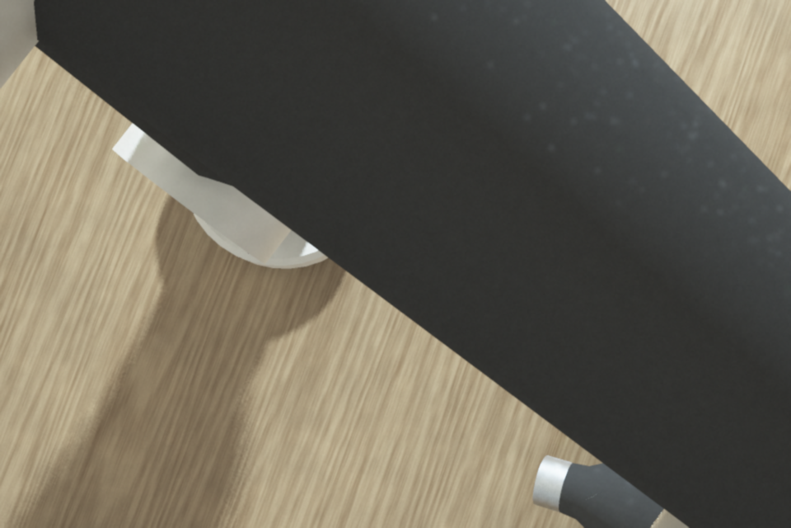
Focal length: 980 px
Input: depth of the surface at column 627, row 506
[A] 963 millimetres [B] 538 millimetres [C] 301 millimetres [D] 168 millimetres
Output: [B]
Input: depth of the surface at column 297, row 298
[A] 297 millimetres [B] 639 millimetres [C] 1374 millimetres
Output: [B]
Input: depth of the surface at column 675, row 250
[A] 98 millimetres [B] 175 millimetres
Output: [B]
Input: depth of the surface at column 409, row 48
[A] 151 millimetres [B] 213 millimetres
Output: [A]
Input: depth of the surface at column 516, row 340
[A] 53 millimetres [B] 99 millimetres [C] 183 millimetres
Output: [C]
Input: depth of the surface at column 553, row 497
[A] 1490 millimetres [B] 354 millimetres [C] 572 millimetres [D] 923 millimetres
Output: [C]
